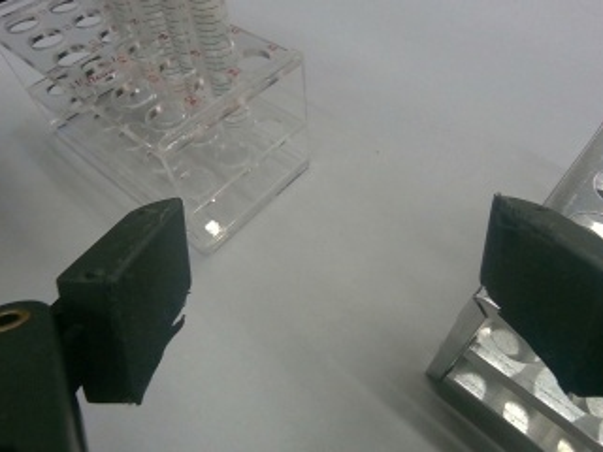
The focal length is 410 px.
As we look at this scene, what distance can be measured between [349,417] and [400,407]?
0.80 inches

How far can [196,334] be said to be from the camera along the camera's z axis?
0.182 meters

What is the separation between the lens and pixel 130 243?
78 mm

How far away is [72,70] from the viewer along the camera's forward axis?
0.616ft

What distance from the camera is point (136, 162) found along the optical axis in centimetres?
24.3

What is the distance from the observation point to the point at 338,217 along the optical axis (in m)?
0.215

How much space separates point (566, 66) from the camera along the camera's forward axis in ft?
0.915

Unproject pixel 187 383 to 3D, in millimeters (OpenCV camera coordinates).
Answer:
(-47, 65, 170)

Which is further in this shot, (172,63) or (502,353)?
(172,63)

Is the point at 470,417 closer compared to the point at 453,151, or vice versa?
the point at 470,417

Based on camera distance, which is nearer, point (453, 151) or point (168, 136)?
point (168, 136)

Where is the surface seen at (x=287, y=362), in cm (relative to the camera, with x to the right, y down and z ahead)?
(-0.6, 5.8, 17.2)

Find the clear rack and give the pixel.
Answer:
(193, 142)

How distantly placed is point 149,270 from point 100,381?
0.021 meters

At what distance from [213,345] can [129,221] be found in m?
0.104

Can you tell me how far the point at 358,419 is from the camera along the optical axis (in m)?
0.158

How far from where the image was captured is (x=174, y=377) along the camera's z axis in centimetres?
17.1

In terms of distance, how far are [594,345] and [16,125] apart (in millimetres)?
327
